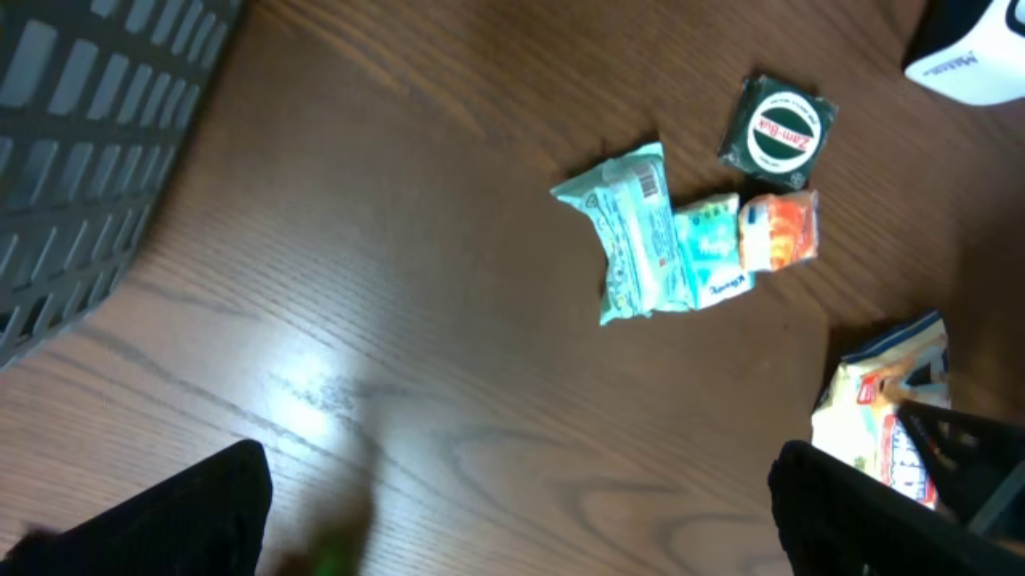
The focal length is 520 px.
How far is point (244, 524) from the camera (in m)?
0.09
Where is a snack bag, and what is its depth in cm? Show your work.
Pixel: (777, 216)
Edges: (777, 195), (781, 267)
Apparent span = √((781 − 777)² + (267 − 195)²) = 72 px
True span ≈ 5.1 cm
Depth = focal length × true span / apparent span = 520 × 5.1 / 72 = 36.8 cm
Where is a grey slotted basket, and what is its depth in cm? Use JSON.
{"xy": [108, 61], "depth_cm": 20.0}
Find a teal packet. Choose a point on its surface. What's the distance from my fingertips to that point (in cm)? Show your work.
Where the fingertips would meet: pixel (510, 473), depth ≈ 9.5 cm
Teal packet: pixel (617, 192), depth ≈ 34.5 cm
Ahead = object depth − fingertip depth = 34.5 − 9.5 = 25.0 cm
Right of the fingertips ≈ 6.8 cm
Down from the fingertips ≈ -9.8 cm
Straight-line distance = √(ahead² + right² + down²) = √(25.0² + 6.8² + (-9.8)²) = 27.7 cm
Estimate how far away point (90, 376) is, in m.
0.34
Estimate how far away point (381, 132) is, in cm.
34.4
